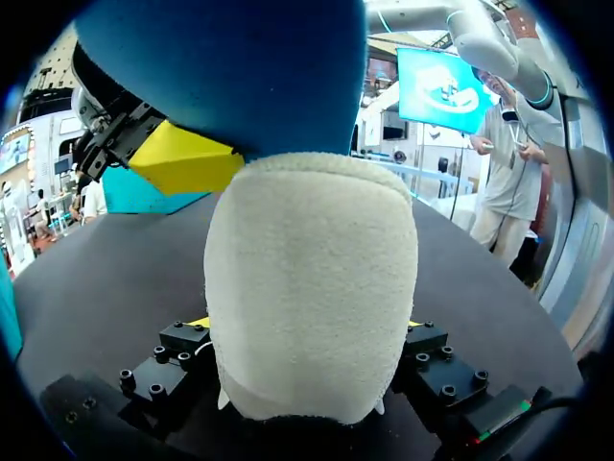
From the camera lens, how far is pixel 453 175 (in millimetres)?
2828

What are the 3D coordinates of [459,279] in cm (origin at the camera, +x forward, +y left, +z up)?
(19.8, -19.4, -5.5)

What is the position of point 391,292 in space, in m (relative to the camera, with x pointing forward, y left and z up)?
(0.046, -0.022, -0.014)

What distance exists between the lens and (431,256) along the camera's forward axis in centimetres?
24.9

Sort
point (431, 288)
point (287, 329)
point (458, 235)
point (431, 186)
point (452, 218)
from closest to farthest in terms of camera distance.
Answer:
point (287, 329) → point (431, 288) → point (458, 235) → point (452, 218) → point (431, 186)

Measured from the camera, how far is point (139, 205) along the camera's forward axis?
14.18 inches

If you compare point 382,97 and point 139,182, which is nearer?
point 139,182

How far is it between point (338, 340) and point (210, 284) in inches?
1.49

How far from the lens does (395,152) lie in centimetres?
411.5

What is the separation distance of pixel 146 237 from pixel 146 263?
0.095 metres

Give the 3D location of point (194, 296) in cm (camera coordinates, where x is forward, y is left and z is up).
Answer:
(16.5, 10.4, -5.7)

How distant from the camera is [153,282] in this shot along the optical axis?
0.565ft

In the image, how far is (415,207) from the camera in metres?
0.485

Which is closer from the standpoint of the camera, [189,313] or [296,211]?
[296,211]

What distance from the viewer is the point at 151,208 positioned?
0.362 meters

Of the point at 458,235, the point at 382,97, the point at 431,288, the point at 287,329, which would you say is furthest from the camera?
the point at 382,97

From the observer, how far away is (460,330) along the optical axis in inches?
4.98

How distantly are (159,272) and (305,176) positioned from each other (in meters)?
0.231

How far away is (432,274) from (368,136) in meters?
6.128

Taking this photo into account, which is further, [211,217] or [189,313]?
[211,217]

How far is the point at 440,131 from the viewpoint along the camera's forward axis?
2.856 m

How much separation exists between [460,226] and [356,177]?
2.003 m

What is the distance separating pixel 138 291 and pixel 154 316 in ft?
0.165
